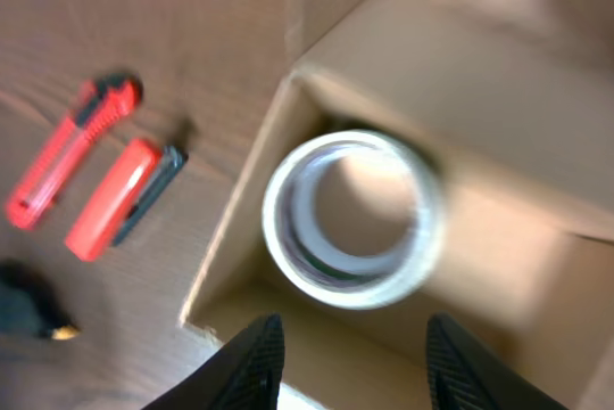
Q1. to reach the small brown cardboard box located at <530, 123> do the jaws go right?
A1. Yep.

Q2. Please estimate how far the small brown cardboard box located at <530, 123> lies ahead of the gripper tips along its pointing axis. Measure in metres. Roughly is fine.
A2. 0.12

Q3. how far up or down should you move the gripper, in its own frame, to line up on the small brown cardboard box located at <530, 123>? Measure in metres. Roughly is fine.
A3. up: 0.03

